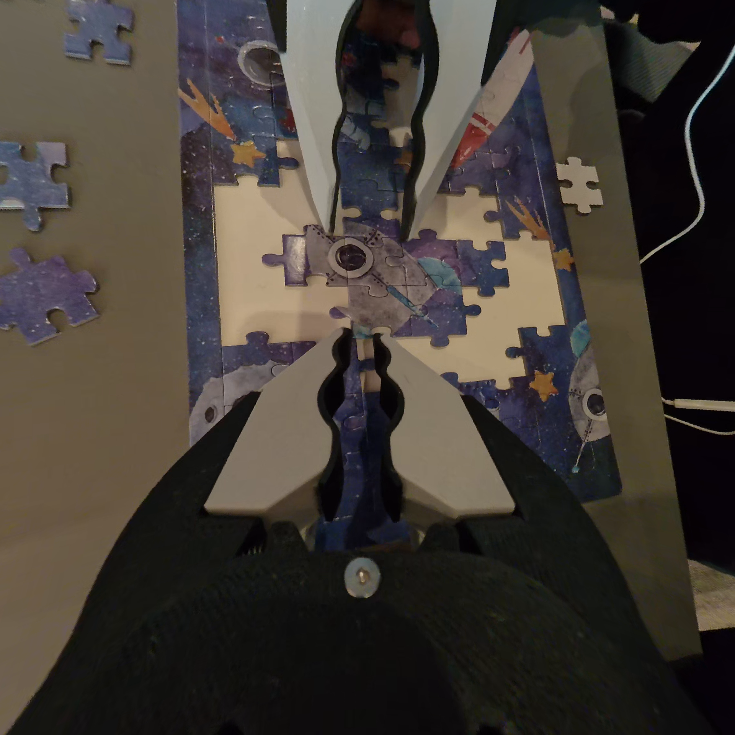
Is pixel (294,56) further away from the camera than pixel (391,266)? no
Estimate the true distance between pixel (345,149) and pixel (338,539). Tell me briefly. Between pixel (345,149) and pixel (338,539), the distance is 199 mm.
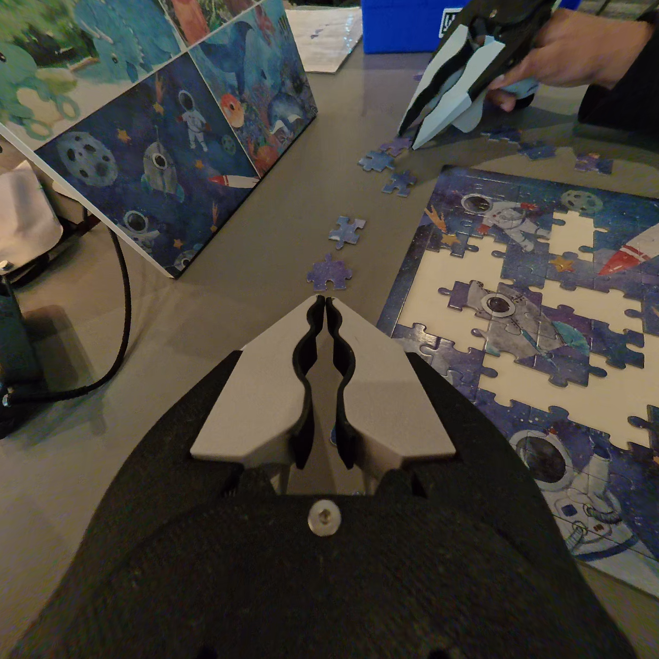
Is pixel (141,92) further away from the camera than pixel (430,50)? no
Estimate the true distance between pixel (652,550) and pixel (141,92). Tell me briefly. Between pixel (652,550) and pixel (141,92), the distance is 417 mm.
